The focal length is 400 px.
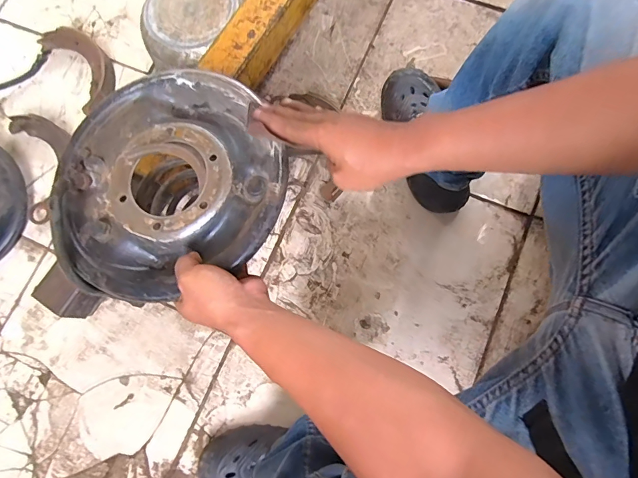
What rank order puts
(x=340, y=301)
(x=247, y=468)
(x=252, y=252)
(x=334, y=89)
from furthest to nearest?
1. (x=334, y=89)
2. (x=340, y=301)
3. (x=247, y=468)
4. (x=252, y=252)

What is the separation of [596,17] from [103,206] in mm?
514

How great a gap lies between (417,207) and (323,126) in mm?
410

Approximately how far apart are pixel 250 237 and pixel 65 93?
2.211 ft

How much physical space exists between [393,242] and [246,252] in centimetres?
38.0

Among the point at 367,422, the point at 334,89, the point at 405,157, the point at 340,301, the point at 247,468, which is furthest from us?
the point at 334,89

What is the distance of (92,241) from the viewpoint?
44.8cm

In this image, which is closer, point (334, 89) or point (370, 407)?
point (370, 407)

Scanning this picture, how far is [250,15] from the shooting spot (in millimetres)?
657

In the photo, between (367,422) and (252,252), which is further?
(252,252)

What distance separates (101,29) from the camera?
0.85 meters

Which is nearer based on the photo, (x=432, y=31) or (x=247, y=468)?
(x=247, y=468)

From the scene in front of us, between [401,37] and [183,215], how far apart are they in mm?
635

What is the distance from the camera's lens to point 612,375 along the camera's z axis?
319 mm

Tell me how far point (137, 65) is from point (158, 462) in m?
0.76

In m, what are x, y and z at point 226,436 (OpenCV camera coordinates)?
(-0.148, 0.318, 0.647)

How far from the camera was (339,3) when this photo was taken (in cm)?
85.6

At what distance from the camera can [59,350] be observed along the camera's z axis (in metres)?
0.71

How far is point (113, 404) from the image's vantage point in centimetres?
69.4

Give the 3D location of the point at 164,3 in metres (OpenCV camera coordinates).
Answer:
(-0.277, -0.422, 0.718)

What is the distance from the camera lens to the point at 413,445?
10.01 inches

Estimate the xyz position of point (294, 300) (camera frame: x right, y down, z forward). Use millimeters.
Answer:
(-43, 110, 717)

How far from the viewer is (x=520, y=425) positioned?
31.2cm
